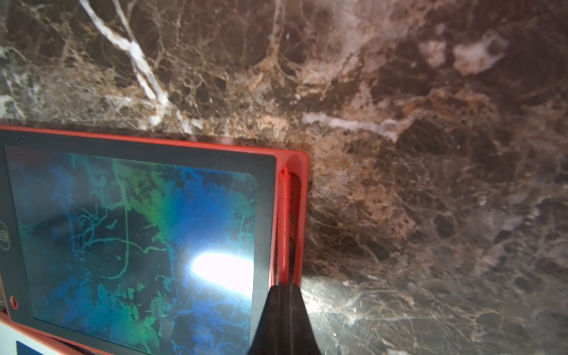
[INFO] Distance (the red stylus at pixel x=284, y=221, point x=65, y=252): 152 mm.
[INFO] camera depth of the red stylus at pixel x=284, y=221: 94 mm.
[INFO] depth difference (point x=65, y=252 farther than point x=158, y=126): 22 mm.
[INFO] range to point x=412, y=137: 86 mm.
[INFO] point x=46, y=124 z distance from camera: 125 mm.
